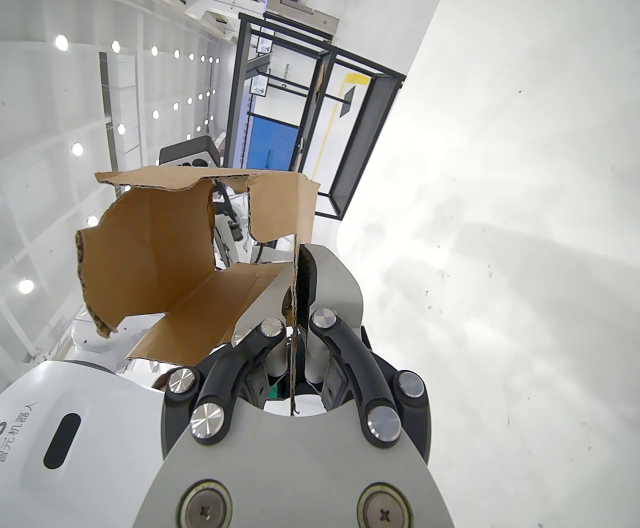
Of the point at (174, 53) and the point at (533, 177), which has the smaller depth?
point at (533, 177)

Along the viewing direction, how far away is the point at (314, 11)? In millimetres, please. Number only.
3311

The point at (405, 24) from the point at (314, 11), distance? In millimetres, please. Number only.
2600

